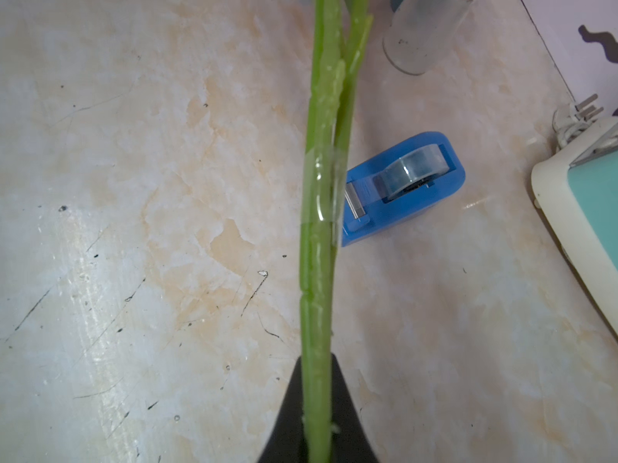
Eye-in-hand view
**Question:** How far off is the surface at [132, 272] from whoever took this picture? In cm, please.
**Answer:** 18.9

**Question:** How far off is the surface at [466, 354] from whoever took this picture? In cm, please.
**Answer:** 23.1

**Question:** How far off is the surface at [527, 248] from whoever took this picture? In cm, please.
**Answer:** 27.2

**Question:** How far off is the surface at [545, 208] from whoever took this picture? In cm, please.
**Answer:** 26.4

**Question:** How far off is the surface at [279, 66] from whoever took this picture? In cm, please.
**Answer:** 25.1

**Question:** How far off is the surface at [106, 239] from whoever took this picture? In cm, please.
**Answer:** 18.9

